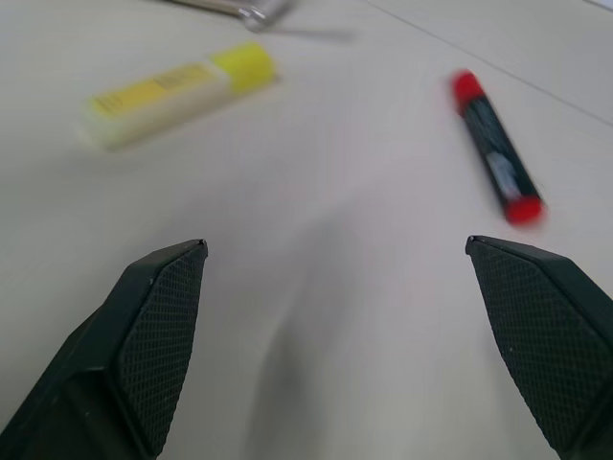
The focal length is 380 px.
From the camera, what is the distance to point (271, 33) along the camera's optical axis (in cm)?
25.7

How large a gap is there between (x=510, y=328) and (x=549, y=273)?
0.058 ft

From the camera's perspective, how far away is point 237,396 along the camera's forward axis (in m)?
0.118

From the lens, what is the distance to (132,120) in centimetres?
18.2

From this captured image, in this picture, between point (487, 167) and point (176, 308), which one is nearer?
point (176, 308)

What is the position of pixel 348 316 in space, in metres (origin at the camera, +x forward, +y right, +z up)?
(0.142, 0.017, -0.033)

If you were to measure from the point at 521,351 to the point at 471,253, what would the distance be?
29 mm

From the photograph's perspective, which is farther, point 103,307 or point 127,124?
point 127,124

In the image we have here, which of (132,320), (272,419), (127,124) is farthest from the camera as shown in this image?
(127,124)

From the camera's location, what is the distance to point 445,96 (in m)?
0.260

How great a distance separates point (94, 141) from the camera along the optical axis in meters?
0.175

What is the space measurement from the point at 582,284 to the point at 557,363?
0.049 feet

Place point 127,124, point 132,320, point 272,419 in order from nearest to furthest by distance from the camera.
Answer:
point 132,320
point 272,419
point 127,124

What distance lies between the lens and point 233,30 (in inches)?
9.84

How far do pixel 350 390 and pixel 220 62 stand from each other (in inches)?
7.04

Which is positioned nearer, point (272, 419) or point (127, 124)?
point (272, 419)

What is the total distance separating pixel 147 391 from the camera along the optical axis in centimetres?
6.4

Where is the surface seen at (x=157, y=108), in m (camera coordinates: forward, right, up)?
(0.189, -0.072, 0.061)

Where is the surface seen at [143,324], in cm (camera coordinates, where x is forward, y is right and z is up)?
(6.4, -2.7, -1.6)

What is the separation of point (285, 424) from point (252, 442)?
0.012 m

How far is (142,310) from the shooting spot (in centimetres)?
6.4

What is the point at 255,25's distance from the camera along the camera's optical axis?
0.259 m

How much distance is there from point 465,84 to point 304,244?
7.04 inches
